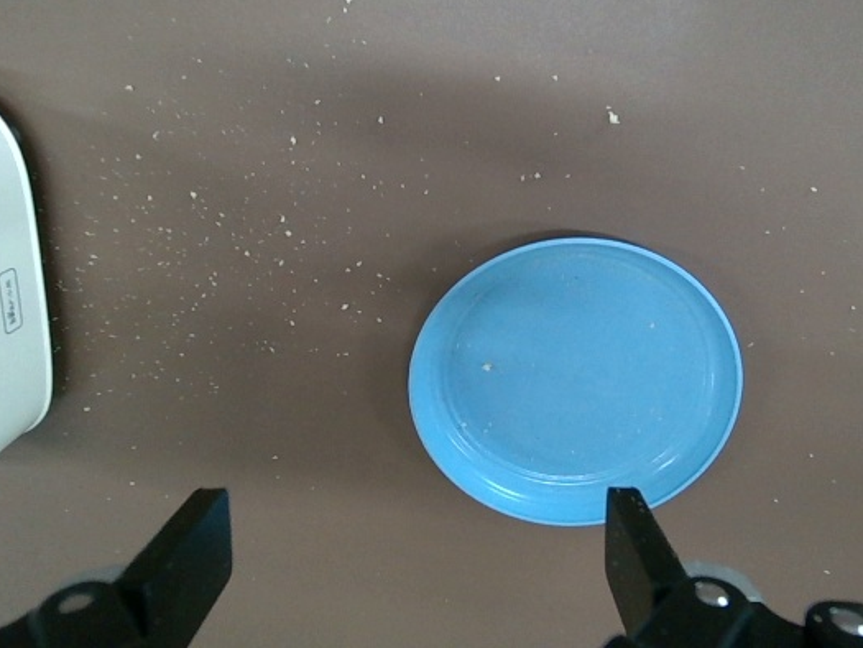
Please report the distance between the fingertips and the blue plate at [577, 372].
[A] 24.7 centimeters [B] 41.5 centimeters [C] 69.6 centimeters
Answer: A
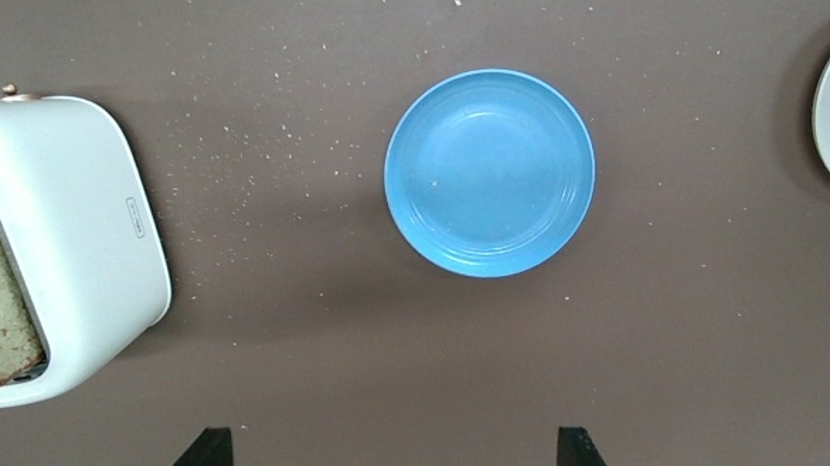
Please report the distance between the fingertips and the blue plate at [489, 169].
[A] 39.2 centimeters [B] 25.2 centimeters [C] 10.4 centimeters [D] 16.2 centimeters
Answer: A
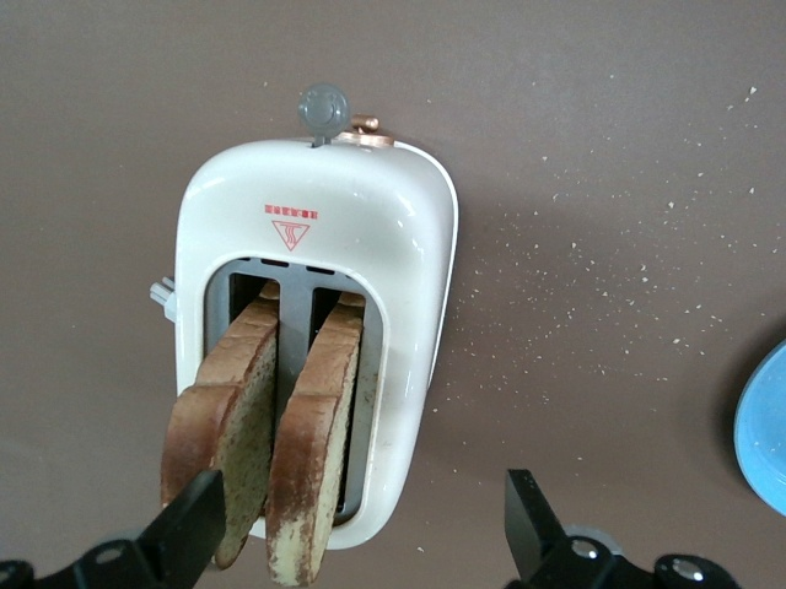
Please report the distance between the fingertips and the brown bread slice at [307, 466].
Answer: 2.2 centimeters.
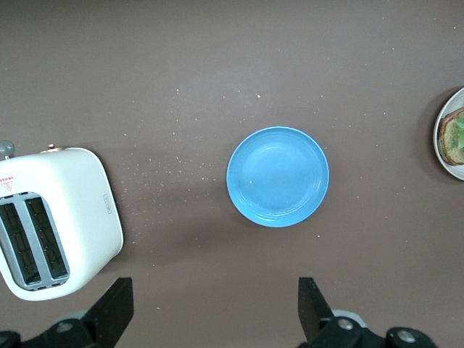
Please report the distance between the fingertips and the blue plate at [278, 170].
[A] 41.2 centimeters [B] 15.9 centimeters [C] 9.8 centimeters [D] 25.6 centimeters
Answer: A
